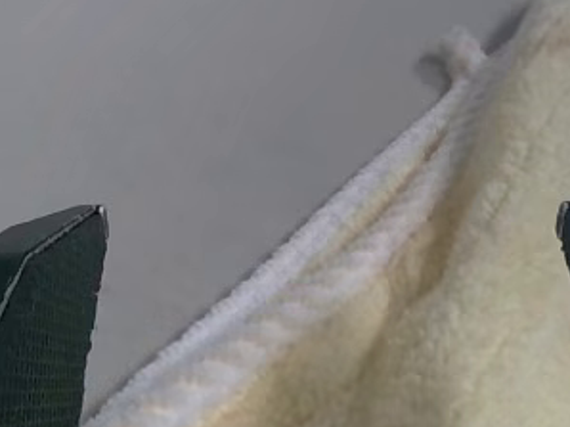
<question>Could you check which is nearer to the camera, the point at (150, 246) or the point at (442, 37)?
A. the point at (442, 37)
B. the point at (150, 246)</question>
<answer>B</answer>
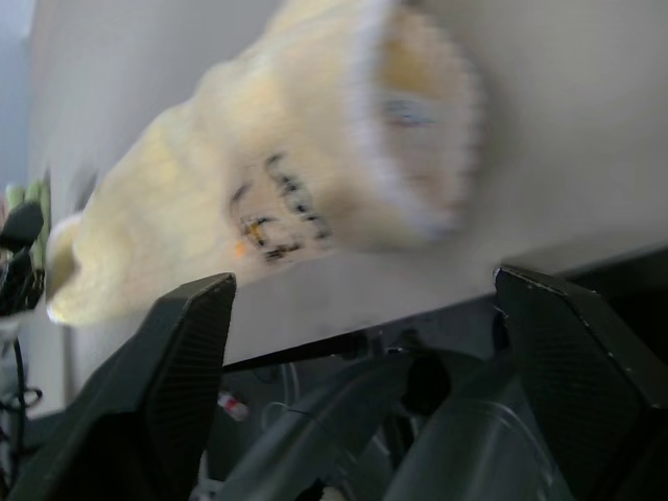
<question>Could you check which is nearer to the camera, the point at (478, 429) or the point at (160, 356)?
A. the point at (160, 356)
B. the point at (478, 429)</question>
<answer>A</answer>
